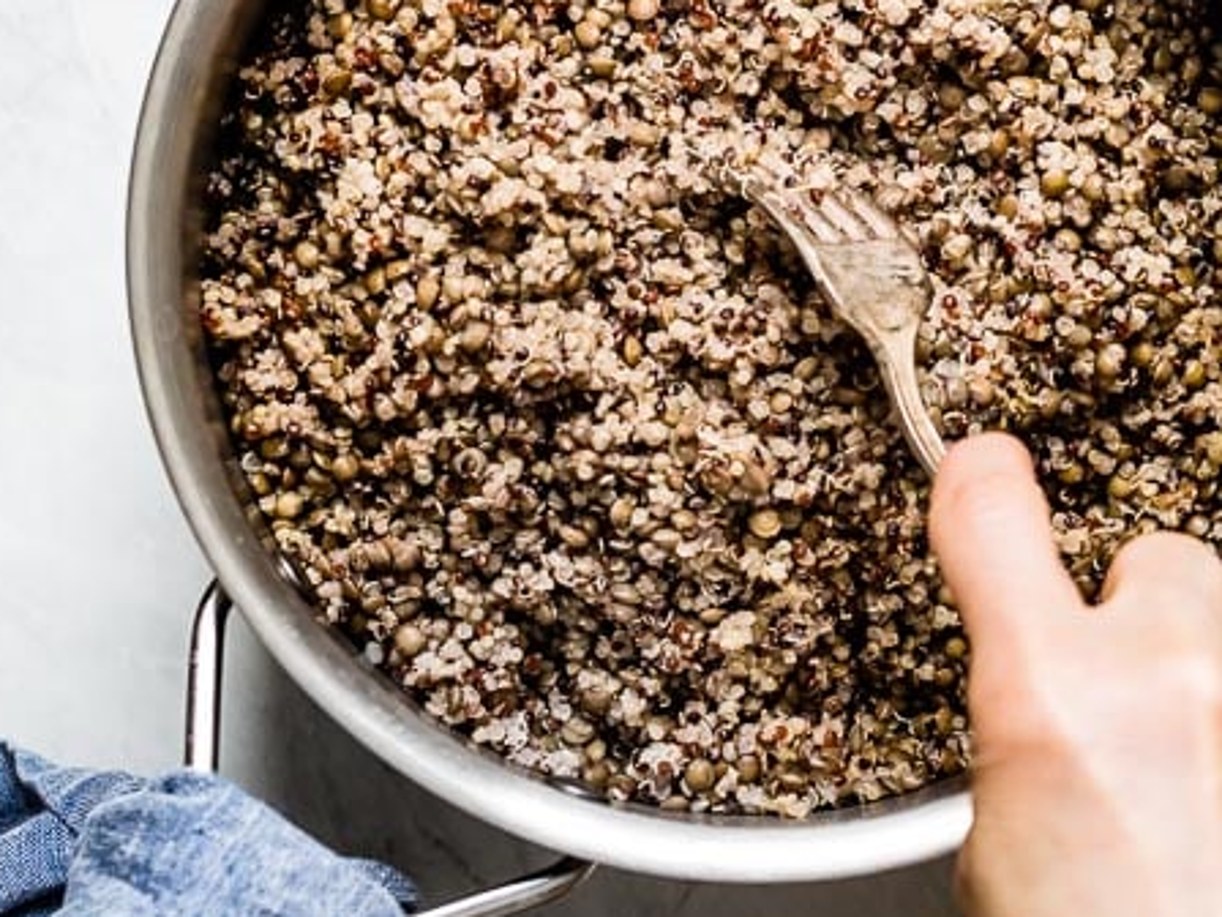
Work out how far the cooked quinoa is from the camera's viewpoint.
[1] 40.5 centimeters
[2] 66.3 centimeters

[2]

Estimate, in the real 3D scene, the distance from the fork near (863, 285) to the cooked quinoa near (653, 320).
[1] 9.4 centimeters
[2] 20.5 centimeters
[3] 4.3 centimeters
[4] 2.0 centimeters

[3]

